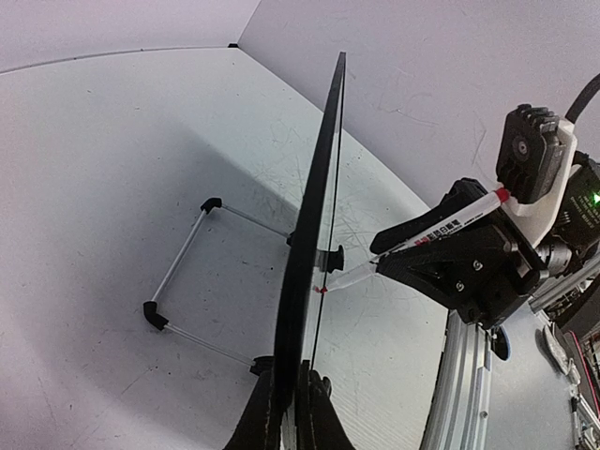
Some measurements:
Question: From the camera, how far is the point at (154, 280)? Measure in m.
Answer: Roughly 0.257 meters.

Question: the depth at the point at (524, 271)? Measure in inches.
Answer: It's 6.3 inches away.

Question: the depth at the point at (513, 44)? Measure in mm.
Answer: Close to 471 millimeters.

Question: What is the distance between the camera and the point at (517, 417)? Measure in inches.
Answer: The point at (517, 417) sits about 14.4 inches away.

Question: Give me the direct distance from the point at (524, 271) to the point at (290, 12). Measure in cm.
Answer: ~75.2 centimeters

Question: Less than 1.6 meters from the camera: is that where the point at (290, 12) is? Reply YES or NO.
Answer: YES.

